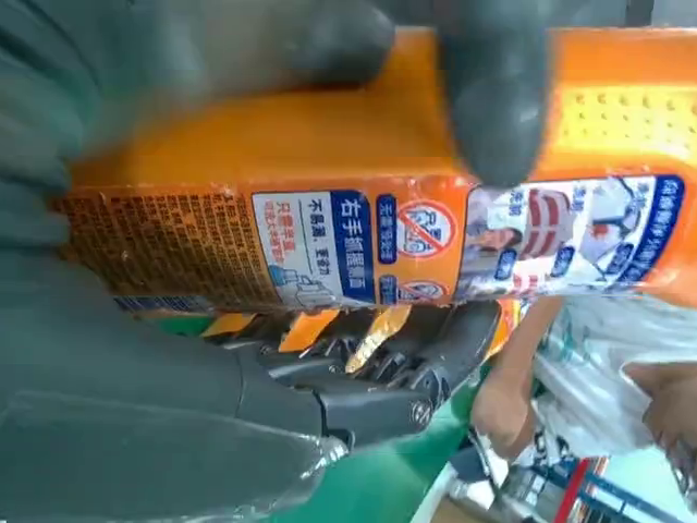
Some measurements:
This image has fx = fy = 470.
(1) Is point 550,401 nearer to the camera than point 670,420, or the other way round?
Solution: point 670,420
(2) In three-dimensional space, how far apart are point 504,387 and point 656,371 in inches? Roughly is fine.
Solution: ~12 in
(3) How far is point 685,337 from where the picture was taken in inches? Roughly is fine.
Solution: ~31 in
(4) Depth to point 504,387, please. Give it in inches. Roughly is fine.
Solution: ~31 in
(5) the depth at point 497,415 in inches? Roughly is fine.
Solution: ~31 in
(6) What's the distance between point 550,401 and point 685,337 in inches? Roughly is fine.
Solution: ~13 in
(7) What's the range from the camera to point 631,324 in inches? Roughly is fine.
Solution: ~33 in
(8) I'd like the distance from the camera to point 656,371. Give it in inches. Roughly is fine.
Solution: ~32 in
